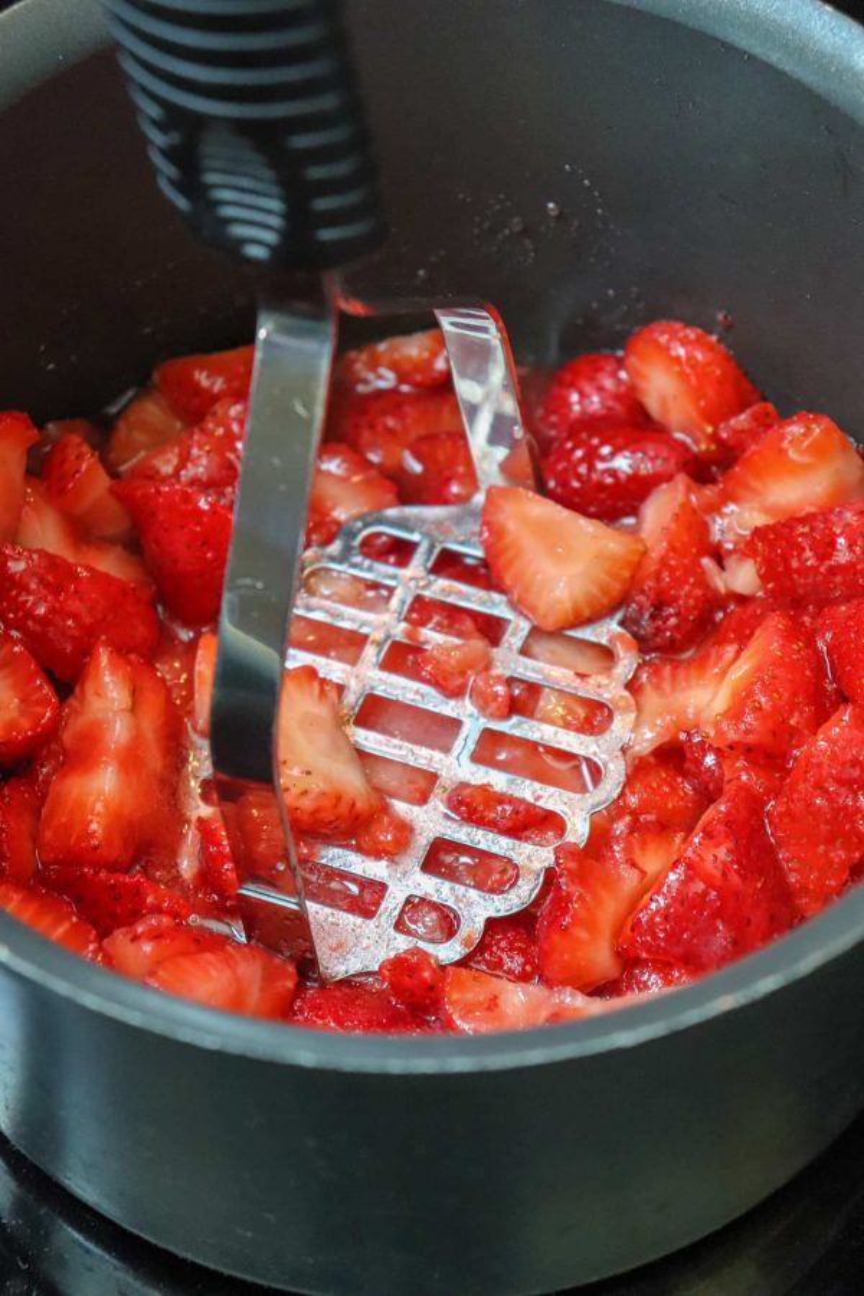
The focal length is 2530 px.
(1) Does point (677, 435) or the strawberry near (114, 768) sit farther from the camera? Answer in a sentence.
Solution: As for point (677, 435) and the strawberry near (114, 768), the farther away is point (677, 435).
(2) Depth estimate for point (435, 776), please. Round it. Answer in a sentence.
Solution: Point (435, 776) sits 0.42 metres from the camera.
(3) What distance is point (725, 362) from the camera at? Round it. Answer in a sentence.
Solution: The range from the camera to point (725, 362) is 0.46 metres.
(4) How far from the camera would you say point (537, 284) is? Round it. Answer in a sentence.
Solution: Along the camera's viewing axis, point (537, 284) is 0.48 metres out.
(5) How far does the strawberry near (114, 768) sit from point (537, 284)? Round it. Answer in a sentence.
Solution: The Euclidean distance from point (537, 284) to the strawberry near (114, 768) measures 0.14 metres.
